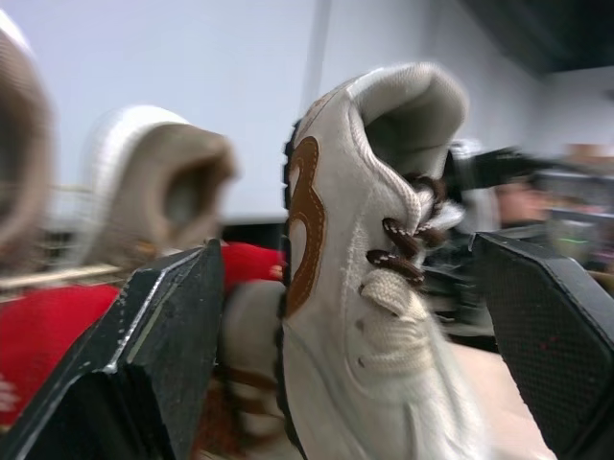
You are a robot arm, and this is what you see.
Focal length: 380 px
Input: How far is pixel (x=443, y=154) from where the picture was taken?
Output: About 13.3 centimetres
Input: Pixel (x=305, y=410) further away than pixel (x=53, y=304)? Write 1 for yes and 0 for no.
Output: 0
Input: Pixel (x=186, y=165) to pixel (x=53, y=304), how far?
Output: About 14.5 centimetres
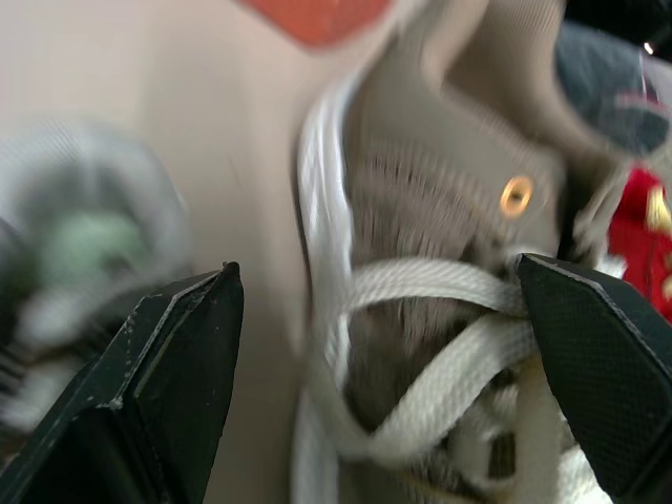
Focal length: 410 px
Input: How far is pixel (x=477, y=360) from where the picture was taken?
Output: About 9.0 centimetres
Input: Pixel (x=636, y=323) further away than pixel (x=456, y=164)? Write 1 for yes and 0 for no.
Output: 0
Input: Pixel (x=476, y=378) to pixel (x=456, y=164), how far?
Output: About 5.2 centimetres
